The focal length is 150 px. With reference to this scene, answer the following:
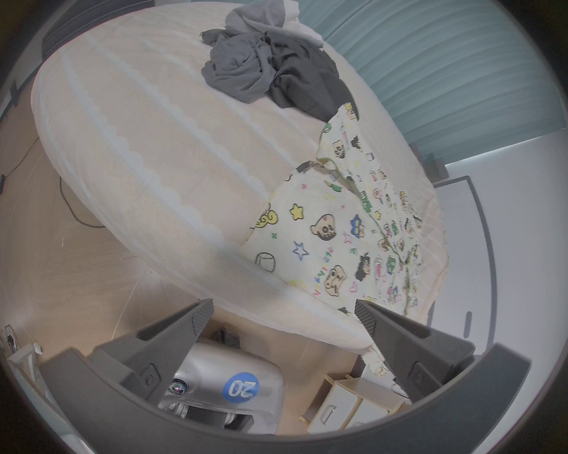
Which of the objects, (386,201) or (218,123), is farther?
(386,201)

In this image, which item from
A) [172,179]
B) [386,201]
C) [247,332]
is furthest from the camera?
[247,332]

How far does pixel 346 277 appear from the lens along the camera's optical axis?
24.1 centimetres

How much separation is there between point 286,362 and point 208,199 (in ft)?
2.75

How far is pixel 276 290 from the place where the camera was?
0.590 ft

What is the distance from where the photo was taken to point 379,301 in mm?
289

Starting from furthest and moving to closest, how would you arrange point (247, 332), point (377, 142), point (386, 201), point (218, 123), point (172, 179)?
1. point (247, 332)
2. point (377, 142)
3. point (386, 201)
4. point (218, 123)
5. point (172, 179)

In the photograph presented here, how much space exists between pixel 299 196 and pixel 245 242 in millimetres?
96

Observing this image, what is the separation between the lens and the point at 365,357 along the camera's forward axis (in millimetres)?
282

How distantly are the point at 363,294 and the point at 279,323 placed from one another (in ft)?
0.56

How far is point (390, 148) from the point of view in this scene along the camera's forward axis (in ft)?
1.84

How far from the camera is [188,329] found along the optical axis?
0.208 ft

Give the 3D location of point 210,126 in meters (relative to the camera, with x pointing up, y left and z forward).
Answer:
(0.127, 0.092, 0.160)

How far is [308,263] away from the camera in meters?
0.20

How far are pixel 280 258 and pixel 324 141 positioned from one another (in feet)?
0.74

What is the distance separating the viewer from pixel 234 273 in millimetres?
160

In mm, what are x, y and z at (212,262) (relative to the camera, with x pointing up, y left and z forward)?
(-37, 75, 151)

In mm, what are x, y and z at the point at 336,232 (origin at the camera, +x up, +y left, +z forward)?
(-8, -83, 234)

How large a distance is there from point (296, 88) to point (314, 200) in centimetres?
19.8

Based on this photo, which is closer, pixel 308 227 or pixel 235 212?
pixel 235 212

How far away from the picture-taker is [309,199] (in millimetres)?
212

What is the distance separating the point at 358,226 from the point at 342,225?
0.05m

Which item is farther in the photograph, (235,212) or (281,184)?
(281,184)
